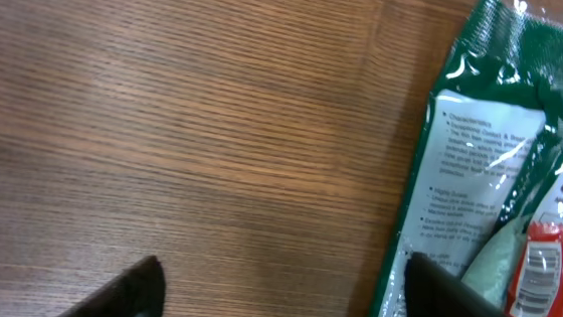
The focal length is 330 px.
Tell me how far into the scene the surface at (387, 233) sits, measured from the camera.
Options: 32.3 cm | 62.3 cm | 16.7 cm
16.7 cm
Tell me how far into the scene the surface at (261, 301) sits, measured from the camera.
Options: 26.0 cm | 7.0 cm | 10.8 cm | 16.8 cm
16.8 cm
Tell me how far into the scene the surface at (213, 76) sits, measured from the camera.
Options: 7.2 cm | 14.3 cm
14.3 cm
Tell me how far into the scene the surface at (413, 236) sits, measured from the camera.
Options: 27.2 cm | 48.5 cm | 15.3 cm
15.3 cm
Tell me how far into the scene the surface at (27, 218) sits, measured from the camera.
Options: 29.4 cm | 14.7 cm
14.7 cm
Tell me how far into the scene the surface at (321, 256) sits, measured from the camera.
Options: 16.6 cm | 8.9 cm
16.6 cm
